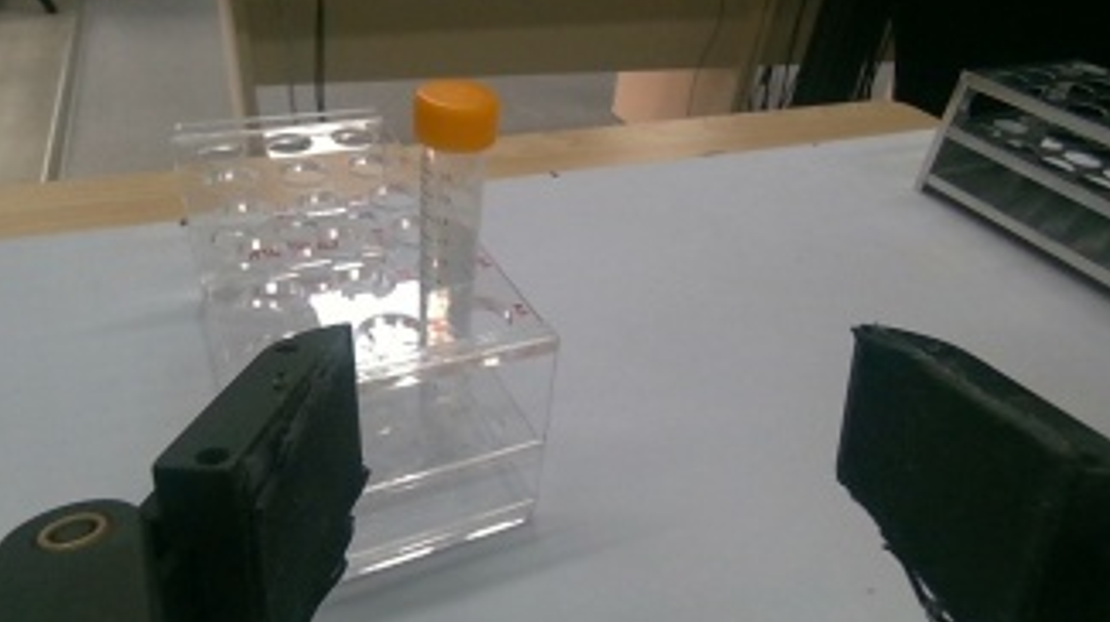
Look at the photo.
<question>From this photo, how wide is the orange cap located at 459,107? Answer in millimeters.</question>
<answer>20 mm</answer>
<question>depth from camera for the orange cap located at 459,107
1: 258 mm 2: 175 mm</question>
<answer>2: 175 mm</answer>
